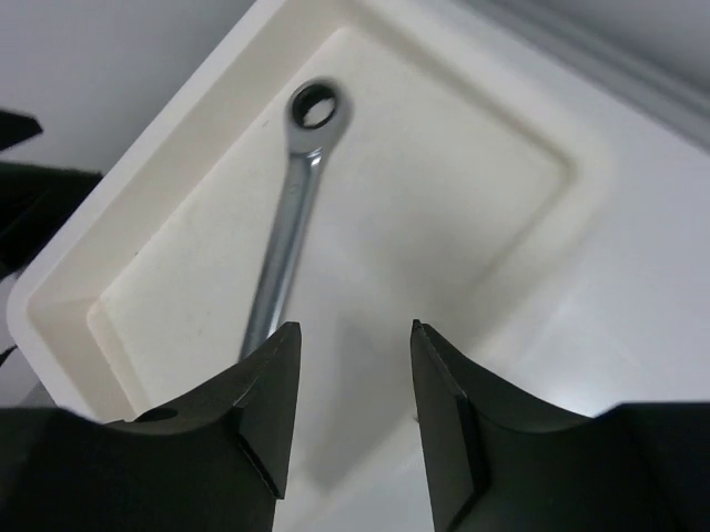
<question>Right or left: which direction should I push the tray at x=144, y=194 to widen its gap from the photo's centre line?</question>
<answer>Left</answer>
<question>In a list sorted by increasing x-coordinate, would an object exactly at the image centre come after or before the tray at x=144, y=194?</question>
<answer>After</answer>
